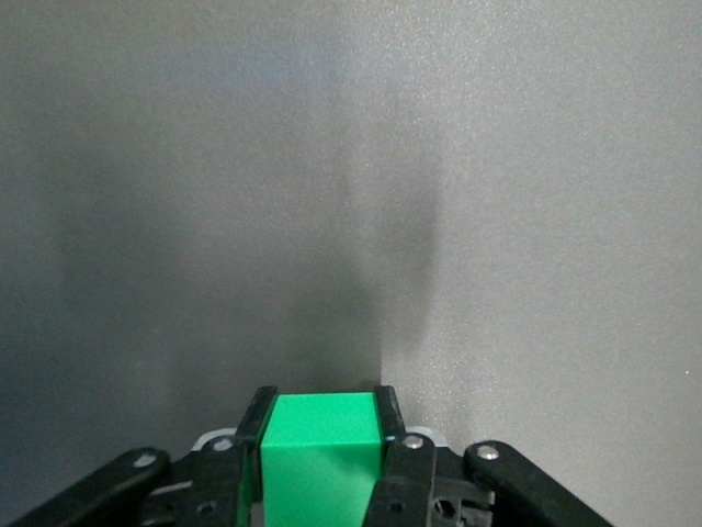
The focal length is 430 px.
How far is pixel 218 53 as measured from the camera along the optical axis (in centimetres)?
14.8

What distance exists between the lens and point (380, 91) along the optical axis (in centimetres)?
15.1

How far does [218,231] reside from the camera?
0.158 meters

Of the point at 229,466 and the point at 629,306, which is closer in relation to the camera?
the point at 229,466

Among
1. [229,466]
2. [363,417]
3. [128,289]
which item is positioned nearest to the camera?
[229,466]

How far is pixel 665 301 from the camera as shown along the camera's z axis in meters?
0.166

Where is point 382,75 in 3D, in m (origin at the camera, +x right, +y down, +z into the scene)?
(0.010, -0.069, 0.151)

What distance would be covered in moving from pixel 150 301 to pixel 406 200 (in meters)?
0.104

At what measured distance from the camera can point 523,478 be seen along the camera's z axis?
0.100 metres

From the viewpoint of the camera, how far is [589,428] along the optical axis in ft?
0.573

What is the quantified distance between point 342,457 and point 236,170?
104 mm

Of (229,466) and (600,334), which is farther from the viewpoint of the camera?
(600,334)

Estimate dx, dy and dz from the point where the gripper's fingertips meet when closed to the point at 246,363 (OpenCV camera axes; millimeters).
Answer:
(-32, -25, 2)

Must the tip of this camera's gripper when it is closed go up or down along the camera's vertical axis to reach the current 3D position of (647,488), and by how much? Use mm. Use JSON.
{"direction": "down", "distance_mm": 31}

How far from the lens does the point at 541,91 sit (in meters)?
0.152

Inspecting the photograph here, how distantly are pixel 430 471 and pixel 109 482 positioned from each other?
0.077 m

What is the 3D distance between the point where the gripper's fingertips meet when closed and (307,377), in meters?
0.021

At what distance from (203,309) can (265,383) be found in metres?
0.038

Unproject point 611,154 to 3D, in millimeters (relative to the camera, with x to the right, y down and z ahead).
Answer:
(95, -42, 157)

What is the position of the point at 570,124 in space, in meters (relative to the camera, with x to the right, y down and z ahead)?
(0.079, -0.053, 0.155)

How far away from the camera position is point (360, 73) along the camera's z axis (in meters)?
0.150

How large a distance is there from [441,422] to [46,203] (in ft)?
0.567

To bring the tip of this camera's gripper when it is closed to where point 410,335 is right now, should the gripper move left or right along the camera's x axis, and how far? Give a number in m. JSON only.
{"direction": "right", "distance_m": 0.032}

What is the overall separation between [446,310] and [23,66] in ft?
0.574

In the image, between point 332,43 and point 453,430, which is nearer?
point 332,43

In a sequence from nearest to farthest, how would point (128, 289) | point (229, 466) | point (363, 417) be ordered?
point (229, 466) → point (363, 417) → point (128, 289)

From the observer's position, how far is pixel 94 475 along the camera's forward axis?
0.338ft
